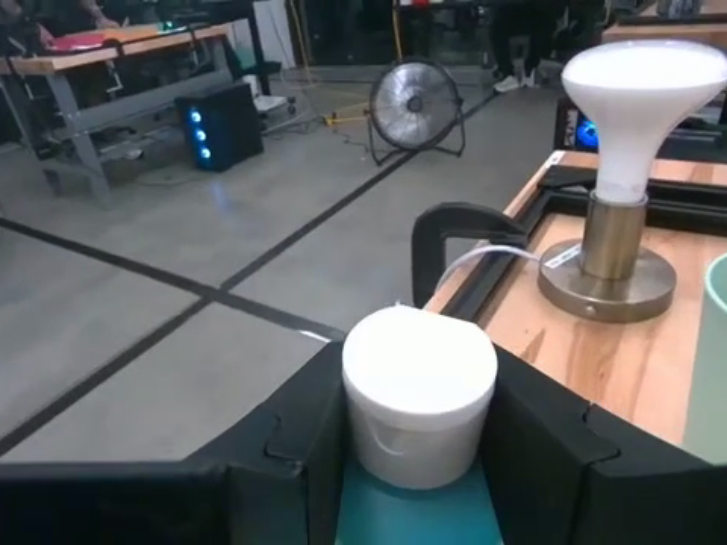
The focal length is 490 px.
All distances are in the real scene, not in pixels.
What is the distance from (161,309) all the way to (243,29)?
10.366 ft

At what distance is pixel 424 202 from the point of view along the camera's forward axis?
2591mm

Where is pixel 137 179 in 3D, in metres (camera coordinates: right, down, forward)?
(-1.536, -0.632, 3.349)

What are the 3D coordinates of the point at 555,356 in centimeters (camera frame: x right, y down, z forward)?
(12.8, 5.6, 32.4)

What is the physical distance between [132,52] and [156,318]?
5.818ft

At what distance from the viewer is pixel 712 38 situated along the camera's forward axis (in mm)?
1331

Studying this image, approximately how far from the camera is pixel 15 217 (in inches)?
118.19

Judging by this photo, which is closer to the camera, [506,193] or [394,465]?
[394,465]

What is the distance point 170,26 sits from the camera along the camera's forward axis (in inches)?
124.31

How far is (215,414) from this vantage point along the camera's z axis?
147.6 cm

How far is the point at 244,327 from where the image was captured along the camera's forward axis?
1825 mm

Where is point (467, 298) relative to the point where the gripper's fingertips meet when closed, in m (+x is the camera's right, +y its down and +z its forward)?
(0.066, 0.000, 0.259)

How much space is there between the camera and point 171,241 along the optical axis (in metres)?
2.513

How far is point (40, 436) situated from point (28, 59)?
2218 mm

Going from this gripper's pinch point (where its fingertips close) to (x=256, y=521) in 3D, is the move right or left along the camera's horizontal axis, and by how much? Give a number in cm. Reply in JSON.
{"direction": "left", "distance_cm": 2.1}

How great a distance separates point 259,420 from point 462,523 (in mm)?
41

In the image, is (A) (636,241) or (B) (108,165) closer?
(A) (636,241)

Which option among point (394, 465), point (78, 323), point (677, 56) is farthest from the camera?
point (78, 323)

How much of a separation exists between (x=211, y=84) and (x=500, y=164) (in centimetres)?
202.5

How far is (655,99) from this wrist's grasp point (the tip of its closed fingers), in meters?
0.257

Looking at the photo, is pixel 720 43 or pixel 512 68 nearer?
pixel 720 43

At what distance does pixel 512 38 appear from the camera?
3.922 metres

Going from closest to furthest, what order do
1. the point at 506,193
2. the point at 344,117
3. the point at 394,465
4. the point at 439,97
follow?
the point at 394,465 → the point at 506,193 → the point at 439,97 → the point at 344,117

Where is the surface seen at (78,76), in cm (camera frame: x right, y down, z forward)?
(-161.2, -110.8, 278.2)

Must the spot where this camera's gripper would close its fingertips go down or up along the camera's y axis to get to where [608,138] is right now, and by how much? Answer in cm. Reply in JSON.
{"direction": "up", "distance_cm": 10.7}

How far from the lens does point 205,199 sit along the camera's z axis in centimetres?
295.0

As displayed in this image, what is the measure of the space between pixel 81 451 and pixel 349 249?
4.247 ft
